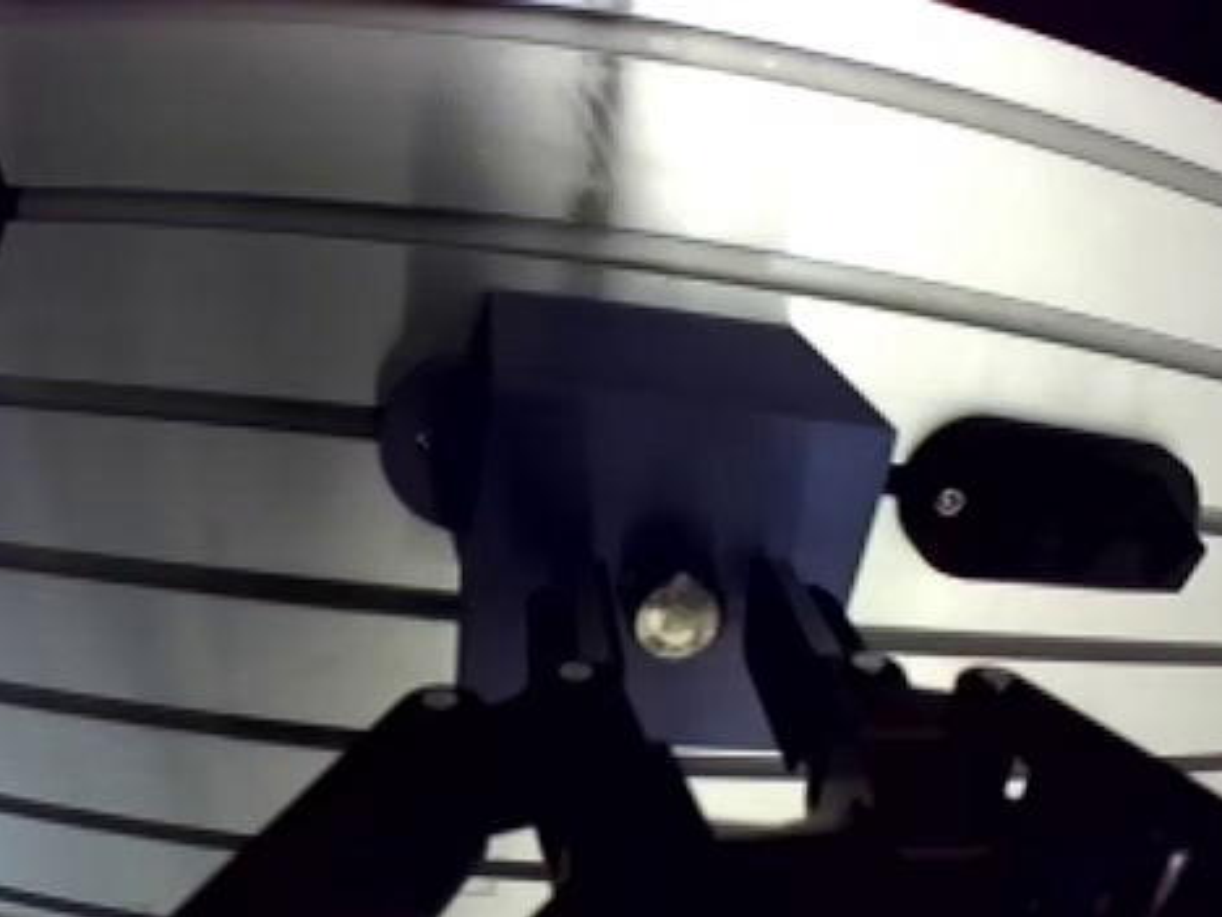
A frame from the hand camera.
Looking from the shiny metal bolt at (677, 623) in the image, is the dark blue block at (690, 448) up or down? up
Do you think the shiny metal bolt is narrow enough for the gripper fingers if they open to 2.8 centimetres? yes
